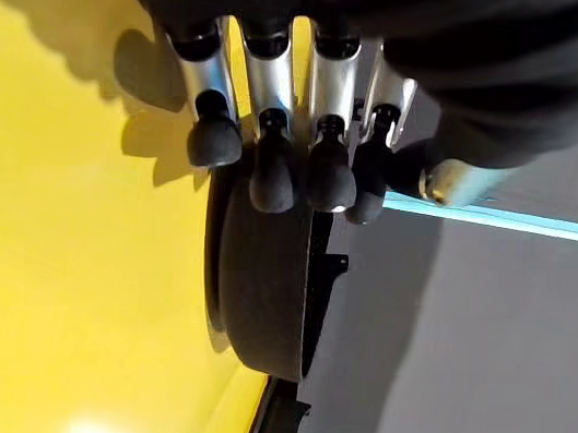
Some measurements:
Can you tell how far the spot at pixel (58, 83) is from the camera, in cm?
7.1 cm
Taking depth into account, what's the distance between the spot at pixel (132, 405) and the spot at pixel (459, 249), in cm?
73.9 cm
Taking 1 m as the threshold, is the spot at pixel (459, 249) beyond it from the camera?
No
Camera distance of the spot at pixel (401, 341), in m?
0.792 m
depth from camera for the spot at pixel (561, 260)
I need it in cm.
69.0 cm
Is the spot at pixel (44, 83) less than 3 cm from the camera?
No
